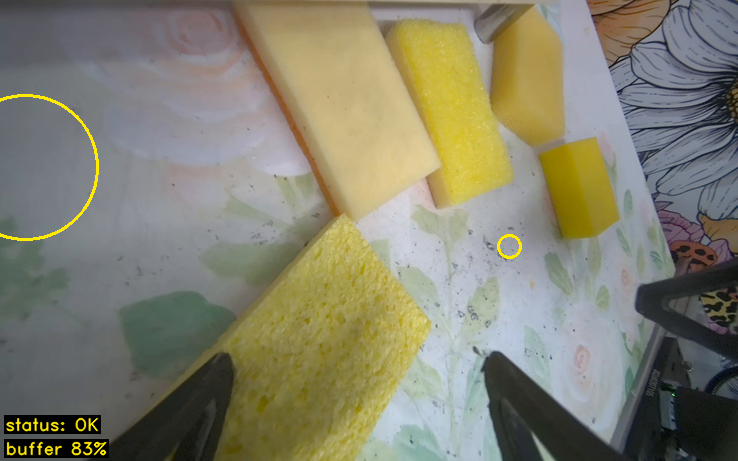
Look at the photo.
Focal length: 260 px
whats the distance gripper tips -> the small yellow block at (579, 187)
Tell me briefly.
26.4 centimeters in a straight line.
